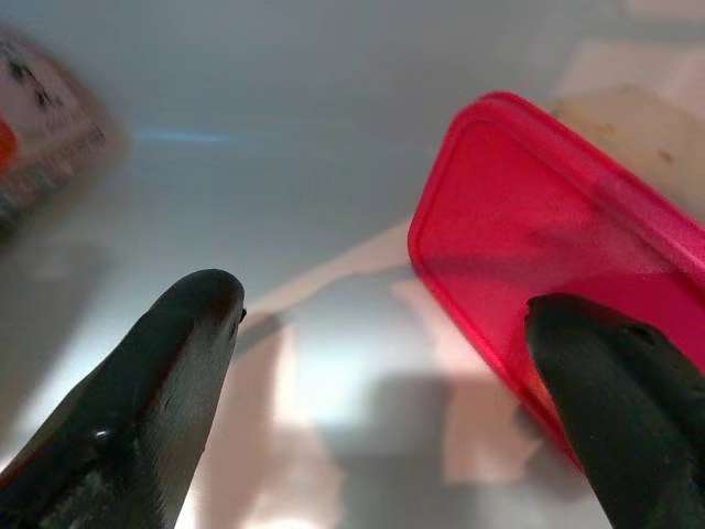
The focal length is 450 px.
The real-world distance between the point at [40, 84] and the red box @ [562, 255] is approximately 16 centimetres.
Depth-wise, of the point at [574, 359] and the red box @ [562, 255], the nearer is the point at [574, 359].
Between the point at [40, 84] and the point at [649, 465], the nearer to the camera turns out to be the point at [649, 465].
Looking at the point at [140, 378] and the point at [562, 97], the camera sits closer to the point at [140, 378].
In this image, the depth of the point at [475, 324] is roughly 14 centimetres.
The distance from the camera to the point at [112, 123] is 15 centimetres.
